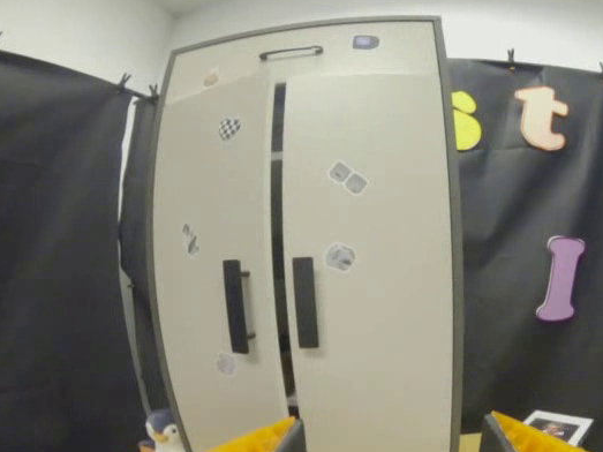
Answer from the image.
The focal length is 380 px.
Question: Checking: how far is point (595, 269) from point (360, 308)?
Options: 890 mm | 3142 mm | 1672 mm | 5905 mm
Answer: 890 mm

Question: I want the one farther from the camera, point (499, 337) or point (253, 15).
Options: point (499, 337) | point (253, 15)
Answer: point (253, 15)

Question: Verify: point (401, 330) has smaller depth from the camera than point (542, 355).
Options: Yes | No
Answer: Yes

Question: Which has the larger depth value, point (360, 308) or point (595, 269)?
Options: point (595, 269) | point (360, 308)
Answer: point (595, 269)

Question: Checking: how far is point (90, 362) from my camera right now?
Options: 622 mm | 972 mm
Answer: 972 mm

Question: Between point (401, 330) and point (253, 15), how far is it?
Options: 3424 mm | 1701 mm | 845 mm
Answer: 1701 mm

